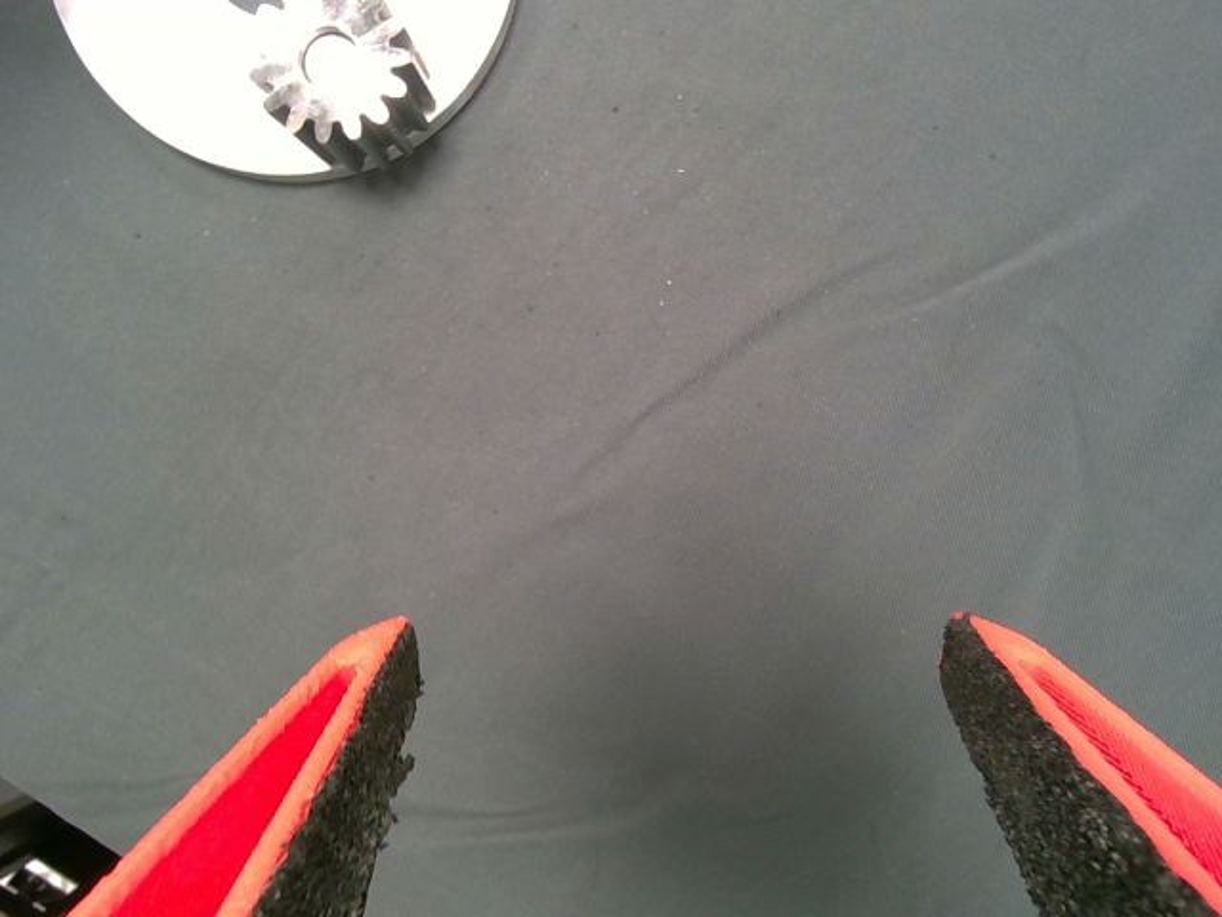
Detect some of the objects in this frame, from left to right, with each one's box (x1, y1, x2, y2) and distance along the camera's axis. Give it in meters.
- white round plate: [55, 0, 516, 180]; 0.212 m
- silver metal gear: [250, 0, 435, 172]; 0.193 m

